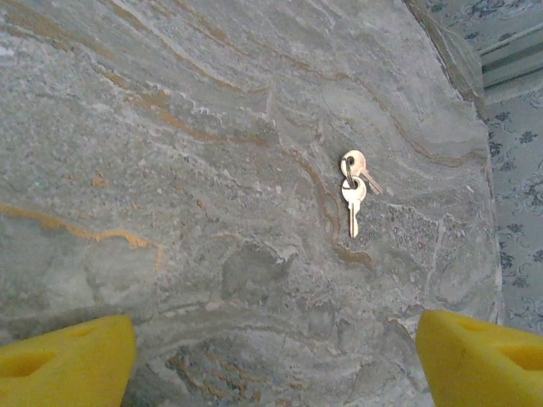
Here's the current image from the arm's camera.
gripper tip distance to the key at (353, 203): 9.0cm
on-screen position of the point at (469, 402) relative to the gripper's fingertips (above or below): below
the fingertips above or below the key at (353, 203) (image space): below
